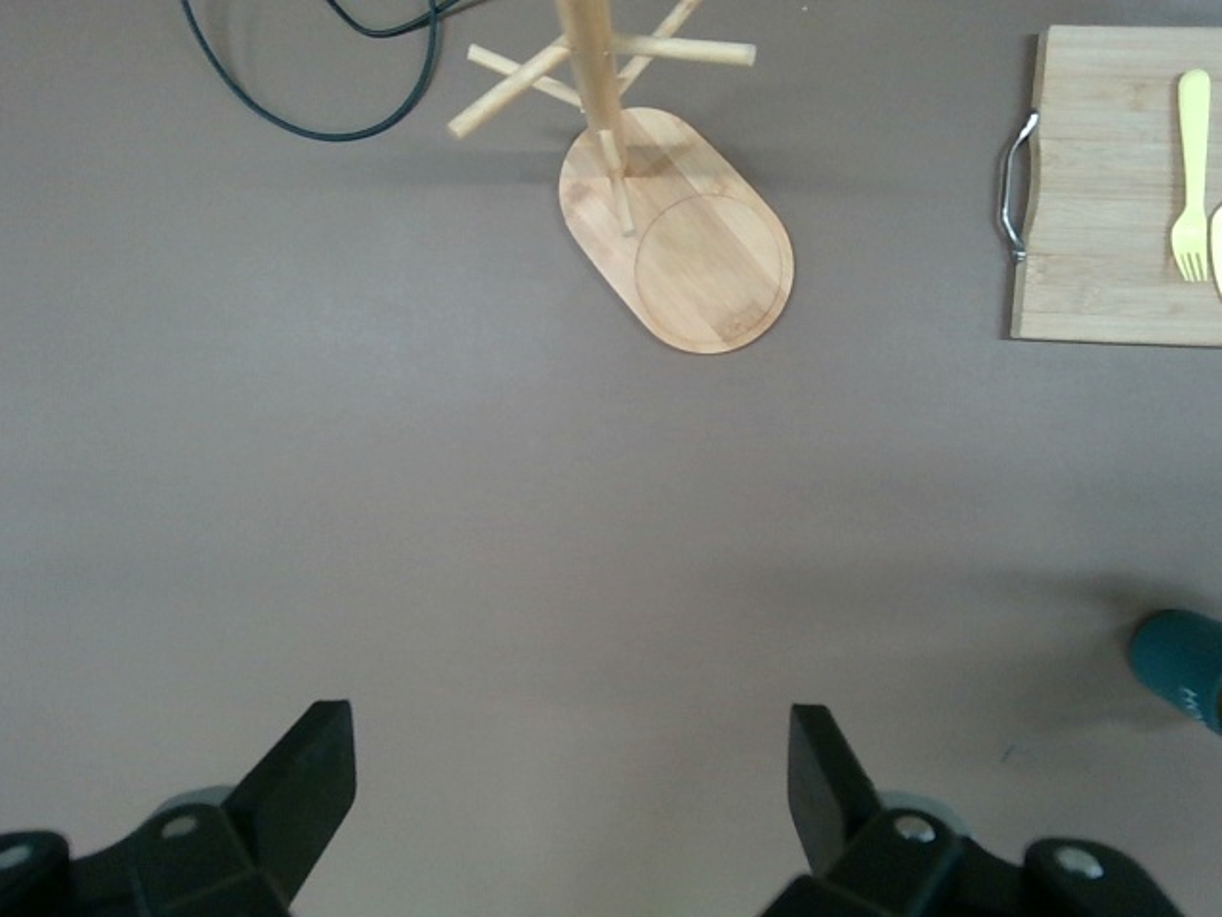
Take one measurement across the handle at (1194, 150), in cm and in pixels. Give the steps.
Actual size: about 9.9 cm
Edges: (1194, 69), (1194, 203)
Size in pixels = 203 - 69 = 134 px
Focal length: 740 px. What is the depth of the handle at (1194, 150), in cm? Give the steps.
Depth = focal length * actual size / size in pixels = 740 * 9.9 / 134 = 54.7 cm
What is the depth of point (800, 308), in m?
0.616
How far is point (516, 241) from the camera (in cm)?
62.1
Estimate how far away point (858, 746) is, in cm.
65.1
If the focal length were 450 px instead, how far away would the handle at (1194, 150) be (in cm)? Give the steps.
Depth = focal length * actual size / size in pixels = 450 * 9.9 / 134 = 33.2 cm
